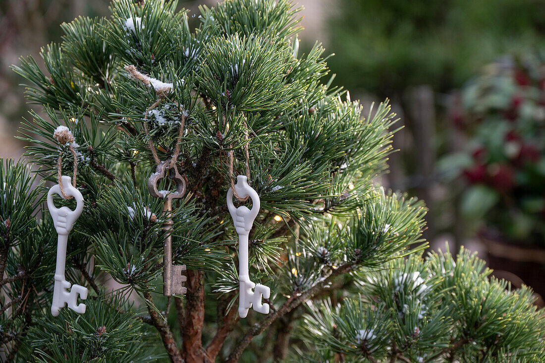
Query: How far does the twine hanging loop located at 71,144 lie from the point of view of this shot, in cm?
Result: 61.0 cm
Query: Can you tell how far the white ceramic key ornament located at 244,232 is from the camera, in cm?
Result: 59.6 cm
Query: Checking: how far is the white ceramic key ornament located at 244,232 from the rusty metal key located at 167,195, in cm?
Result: 7.4 cm
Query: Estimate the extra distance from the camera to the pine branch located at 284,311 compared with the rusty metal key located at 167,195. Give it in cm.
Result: 11.0 cm
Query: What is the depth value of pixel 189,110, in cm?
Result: 59.1 cm
